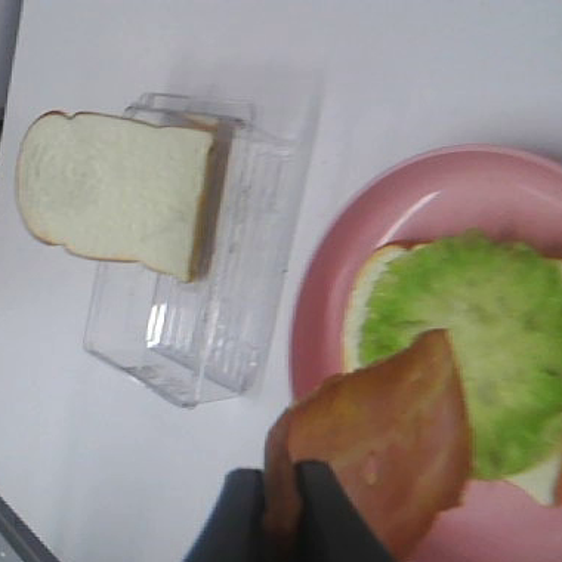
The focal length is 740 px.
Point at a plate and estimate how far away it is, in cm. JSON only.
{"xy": [496, 543], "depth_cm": 35.3}
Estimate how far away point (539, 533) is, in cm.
34.0
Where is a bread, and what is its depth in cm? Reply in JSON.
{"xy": [111, 188], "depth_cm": 50.7}
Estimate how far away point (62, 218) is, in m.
0.51
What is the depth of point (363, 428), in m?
0.12
